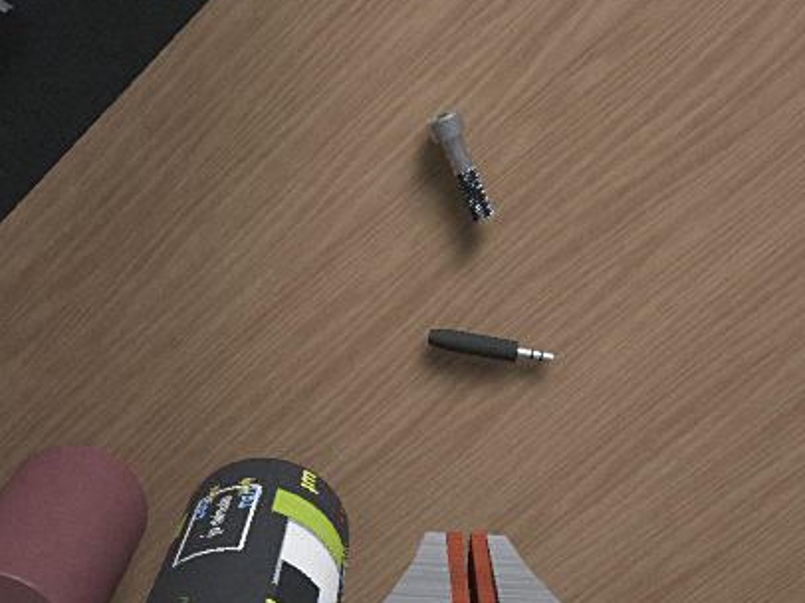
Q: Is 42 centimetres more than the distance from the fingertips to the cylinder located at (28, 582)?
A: yes
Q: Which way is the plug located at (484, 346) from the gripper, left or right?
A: right
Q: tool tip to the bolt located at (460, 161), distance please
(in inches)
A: 9.5 inches
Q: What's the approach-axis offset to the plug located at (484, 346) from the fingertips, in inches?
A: 9.7 inches
